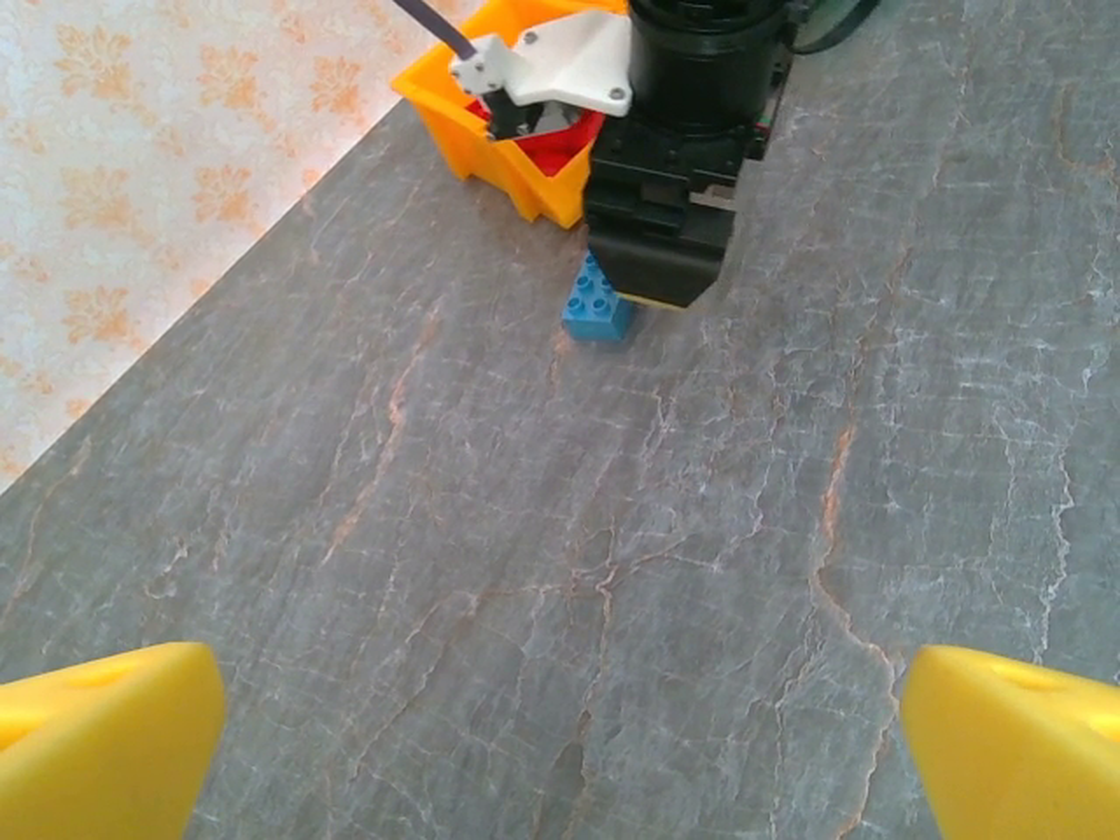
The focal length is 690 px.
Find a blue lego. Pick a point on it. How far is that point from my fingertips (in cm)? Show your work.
Where the fingertips would meet: pixel (560, 676), depth ≈ 9.4 cm
Blue lego: pixel (597, 315), depth ≈ 38.3 cm
Forward = object depth − fingertip depth = 38.3 − 9.4 = 28.9 cm
Right of the fingertips ≈ 2.4 cm
Down from the fingertips ≈ -9.4 cm
Total distance = √(forward² + right² + down²) = √(28.9² + 2.4² + (-9.4)²) = 30.5 cm
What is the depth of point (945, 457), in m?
0.293
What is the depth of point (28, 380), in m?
0.547
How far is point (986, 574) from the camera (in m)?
0.265
